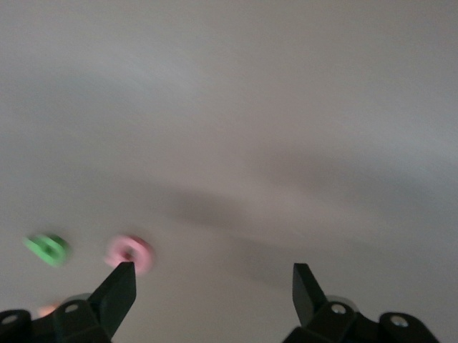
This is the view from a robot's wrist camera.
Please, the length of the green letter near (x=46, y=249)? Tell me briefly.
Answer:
Somewhere around 0.038 metres.
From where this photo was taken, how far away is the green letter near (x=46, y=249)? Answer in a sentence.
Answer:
The depth is 0.256 metres.
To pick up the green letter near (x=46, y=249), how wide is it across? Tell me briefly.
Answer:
0.025 metres
